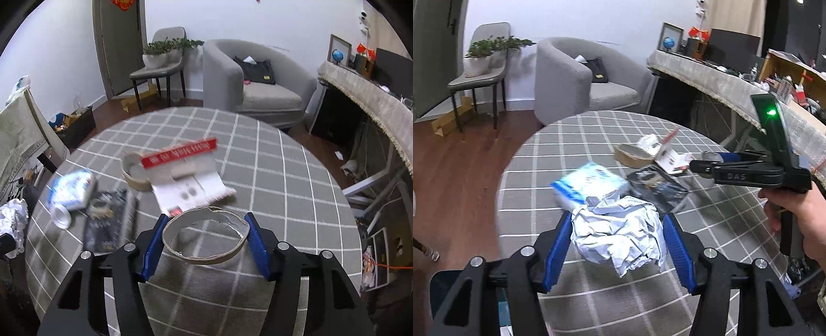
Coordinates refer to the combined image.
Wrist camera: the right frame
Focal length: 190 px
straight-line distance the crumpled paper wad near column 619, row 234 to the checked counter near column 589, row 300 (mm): 81
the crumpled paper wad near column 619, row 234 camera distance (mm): 101
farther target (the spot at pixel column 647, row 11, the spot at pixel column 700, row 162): spot at pixel column 647, row 11
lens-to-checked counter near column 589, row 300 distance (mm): 124
